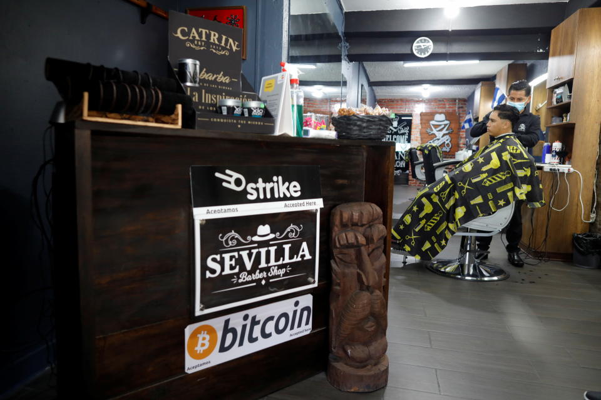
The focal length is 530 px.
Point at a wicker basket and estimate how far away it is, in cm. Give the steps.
Position in the image: (362, 126)
Endpoints: (333, 126), (390, 126)
Size in pixels = 390 - 333 = 57 px
True size: about 24.8 cm
Distance = focal length * true size / size in pixels = 530 * 24.8 / 57 = 230.6 cm
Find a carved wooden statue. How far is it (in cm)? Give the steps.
Position in the image: (357, 300)
Endpoints: (357, 202), (357, 390)
Size in pixels = 390 - 202 = 188 px
True size: about 79.8 cm
Distance = focal length * true size / size in pixels = 530 * 79.8 / 188 = 225.0 cm
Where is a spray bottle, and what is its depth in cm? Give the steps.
Position in the image: (295, 97)
Endpoints: (290, 64), (300, 136)
Size in pixels = sqrt((300 - 290)^2 + (136 - 64)^2) = 73 px
True size: about 31.7 cm
Distance = focal length * true size / size in pixels = 530 * 31.7 / 73 = 230.2 cm
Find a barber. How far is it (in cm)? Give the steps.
Position in the image: (528, 142)
Endpoints: (509, 263), (521, 80)
Size in pixels = sqrt((521 - 509)^2 + (263 - 80)^2) = 183 px
True size: about 156.3 cm
Distance = focal length * true size / size in pixels = 530 * 156.3 / 183 = 452.7 cm
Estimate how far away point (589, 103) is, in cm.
436.9
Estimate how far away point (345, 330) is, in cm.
225.1
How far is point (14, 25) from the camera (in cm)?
210.5
